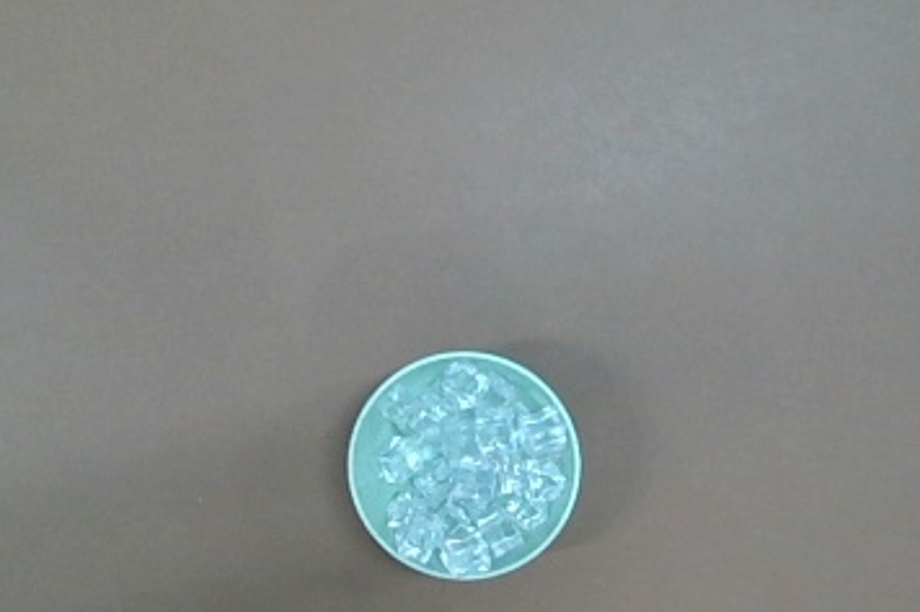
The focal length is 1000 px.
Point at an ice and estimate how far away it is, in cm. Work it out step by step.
Position in the image: (463, 468)
Edges: (465, 577), (477, 366)
Size in the image = sqrt((477 - 465)**2 + (577 - 366)**2) = 211 px
Physical size ~ 12.5 cm
Depth = focal length * physical size / size in the image = 1000 * 12.5 / 211 = 59.2 cm
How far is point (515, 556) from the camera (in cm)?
58.9
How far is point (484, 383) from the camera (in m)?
0.59
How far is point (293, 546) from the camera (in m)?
0.63
